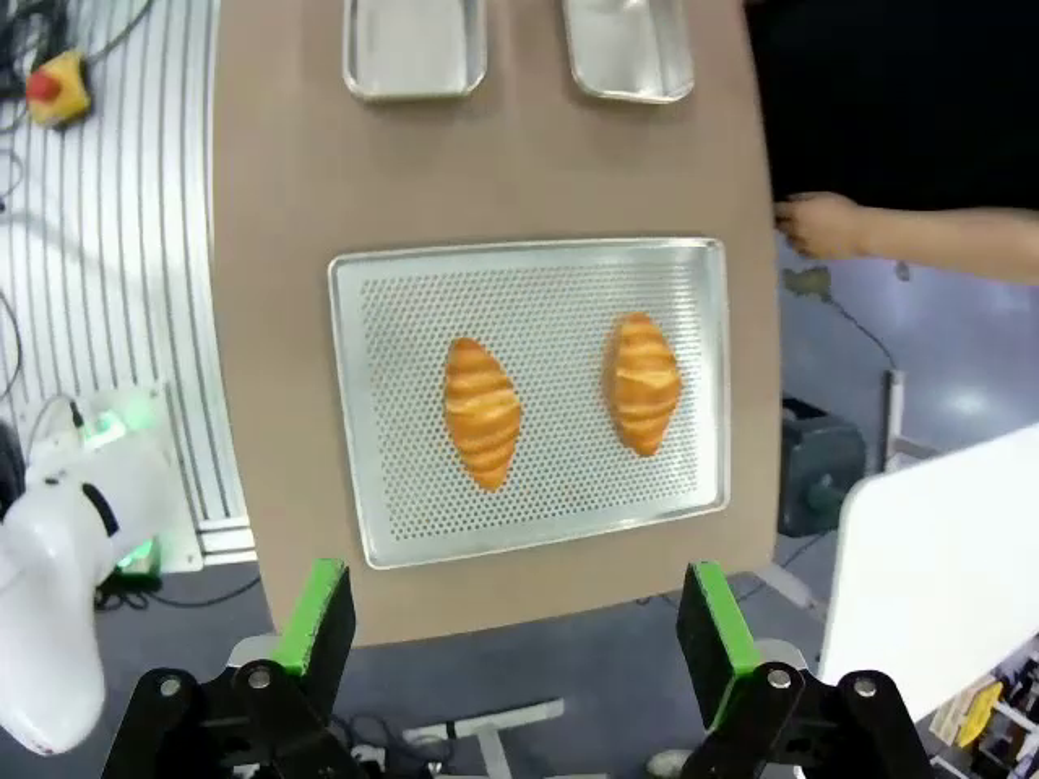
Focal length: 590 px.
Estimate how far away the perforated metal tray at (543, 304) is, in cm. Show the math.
Actual size ≈ 30.6 cm
Edge pixels: (524, 244), (545, 543)
Size in the image = √((545 − 524)² + (543 − 244)²) = 300 px
Distance from the camera = focal length × actual size ÷ size in the image = 590 × 30.6 ÷ 300 = 60.2 cm
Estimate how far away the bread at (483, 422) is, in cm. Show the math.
Actual size ≈ 13.2 cm
Edge pixels: (483, 349), (483, 489)
Size in the image = 489 − 349 = 140 px
Distance from the camera = focal length × actual size ÷ size in the image = 590 × 13.2 ÷ 140 = 55.6 cm
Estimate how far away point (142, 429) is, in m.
0.607
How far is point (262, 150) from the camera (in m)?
0.485
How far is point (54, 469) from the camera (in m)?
0.479
